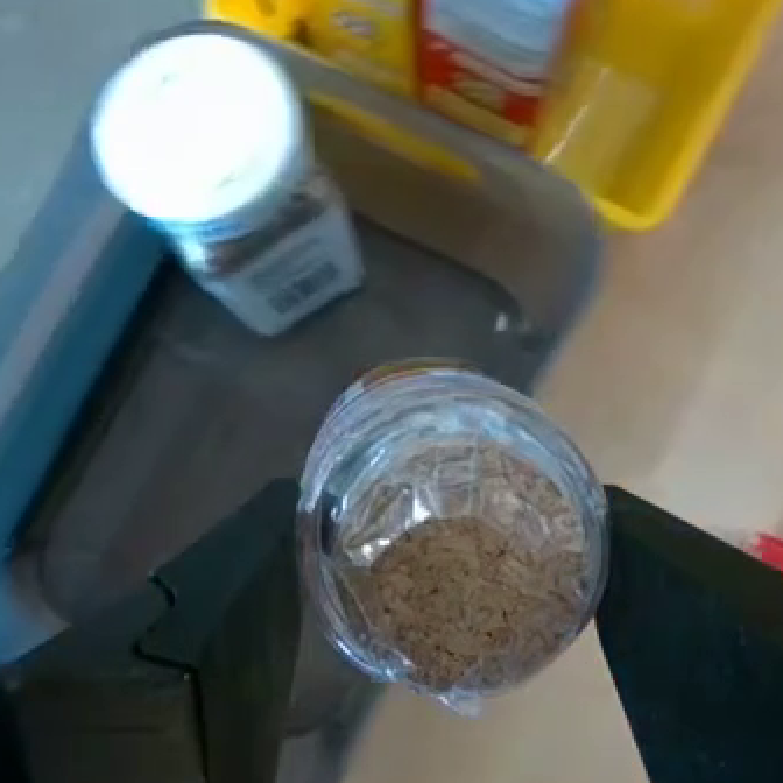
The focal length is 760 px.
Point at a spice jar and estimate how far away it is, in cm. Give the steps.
Position in the image: (201, 152)
Opposite edges: (155, 222), (305, 134)
Apparent size = √((305 − 155)² + (222 − 134)²) = 174 px
True size ≈ 3.8 cm
Depth = focal length × true size / apparent size = 760 × 3.8 / 174 = 16.6 cm
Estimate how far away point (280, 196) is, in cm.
17.1
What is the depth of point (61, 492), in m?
0.268
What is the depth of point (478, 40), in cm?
21.1
